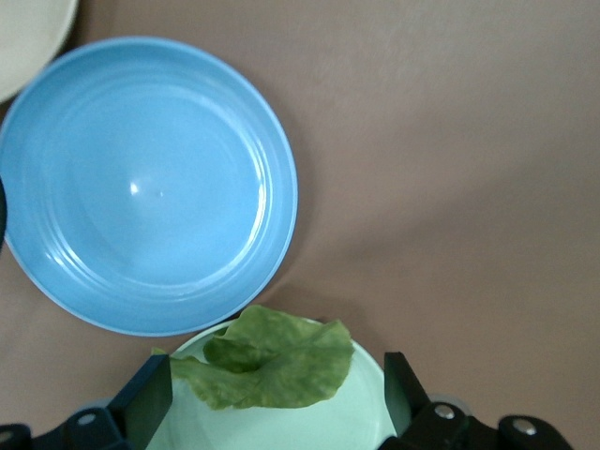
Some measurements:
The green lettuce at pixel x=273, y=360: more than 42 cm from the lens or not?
no
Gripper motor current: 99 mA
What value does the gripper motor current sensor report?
The gripper motor current sensor reports 99 mA.
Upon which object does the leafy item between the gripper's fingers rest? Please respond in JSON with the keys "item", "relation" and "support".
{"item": "green leaf", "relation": "on", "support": "mint plate"}
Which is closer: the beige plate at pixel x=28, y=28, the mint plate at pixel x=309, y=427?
the beige plate
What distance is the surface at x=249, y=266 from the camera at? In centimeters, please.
26.6 cm
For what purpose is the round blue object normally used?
It is normally used for serving or holding food.
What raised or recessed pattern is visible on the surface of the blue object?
Concentric circular rings are visible near its rim.
